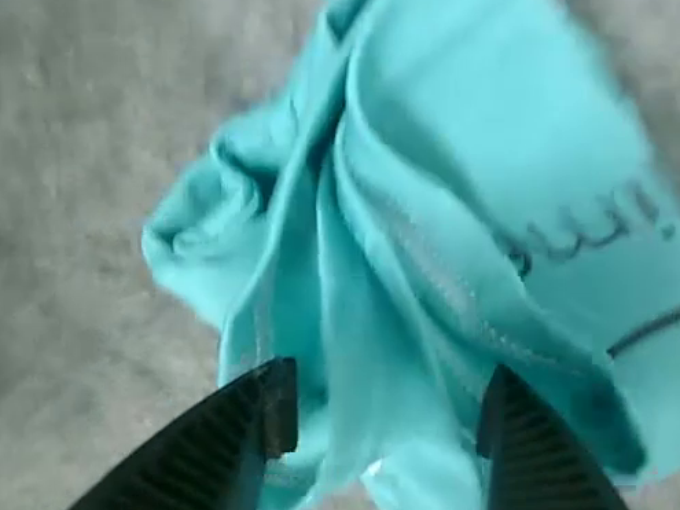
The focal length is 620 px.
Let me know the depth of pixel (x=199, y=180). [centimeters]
The distance between the lens and pixel (x=199, y=180) is 15.0 centimeters.
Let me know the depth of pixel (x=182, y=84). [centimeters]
The distance between the lens and pixel (x=182, y=84) is 15.8 centimeters.
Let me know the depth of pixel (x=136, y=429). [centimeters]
The distance between the lens and pixel (x=136, y=429) is 21.2 centimeters.
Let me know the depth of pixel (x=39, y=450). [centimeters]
The distance between the lens and pixel (x=39, y=450) is 21.9 centimeters.
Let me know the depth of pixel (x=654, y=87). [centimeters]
The distance between the lens and pixel (x=654, y=87) is 15.5 centimeters.
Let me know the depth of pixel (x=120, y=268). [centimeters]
The distance between the lens and pixel (x=120, y=268) is 18.3 centimeters.
